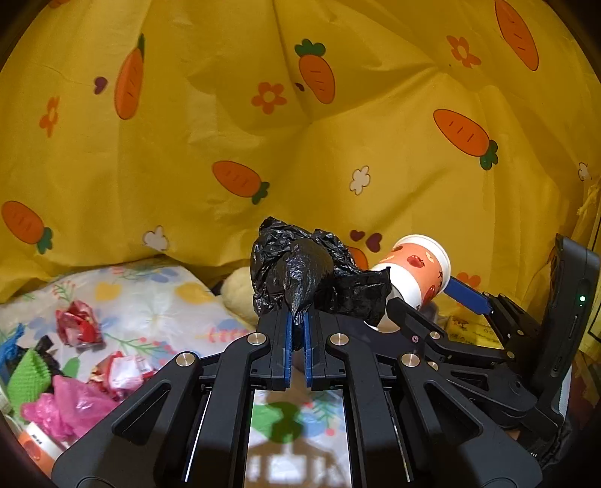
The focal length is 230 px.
the crumpled black plastic bag located at (301, 270) ↔ the floral sheet located at (158, 300) distance	34.3 cm
the spot at (442, 87) ↔ the spot at (420, 181) distance	22.6 cm
the spot at (291, 431) ↔ the spot at (117, 273) distance	42.7 cm
the spot at (450, 116) ↔ the spot at (434, 255) distance	37.8 cm
range to the crumpled black plastic bag located at (301, 270)	11.4 cm
